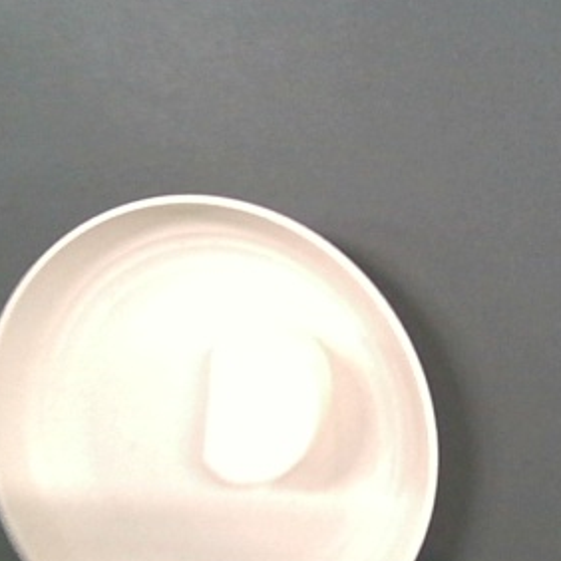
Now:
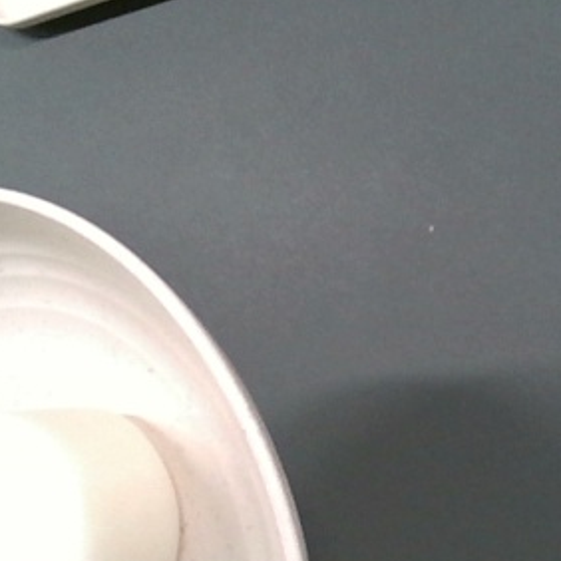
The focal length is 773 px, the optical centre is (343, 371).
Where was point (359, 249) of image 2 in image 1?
[336, 3]
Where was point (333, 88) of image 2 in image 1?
out of view
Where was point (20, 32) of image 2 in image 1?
out of view
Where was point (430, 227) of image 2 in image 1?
out of view
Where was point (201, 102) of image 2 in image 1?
out of view
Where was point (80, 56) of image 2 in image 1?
out of view
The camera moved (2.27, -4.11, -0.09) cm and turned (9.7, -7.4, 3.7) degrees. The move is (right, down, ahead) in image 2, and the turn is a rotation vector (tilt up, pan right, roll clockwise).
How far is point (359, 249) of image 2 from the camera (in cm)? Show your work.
In image 1: (336, 3)
Lens distortion: small
Corrected for the turn = (336, 3) rotated by (-9.7, 7.4, -3.7) degrees = (415, 150)
Disparity in y = 150 - 249 = -99 px
Pixels from centre = 150 - 371 = -221 px
Depth = (focal length × move down - pixels from centre × move ahead) / disparity = (773 × (-4.11) - (-221) × (-0.09)) / (-99) = (-3177.03 - 19.89) / (-99) = -3196.92 / (-99) = 32.3 cm
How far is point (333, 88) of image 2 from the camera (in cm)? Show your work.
In image 1: out of view, so can't triangulate
Depth by eye ≈ 31.7 cm
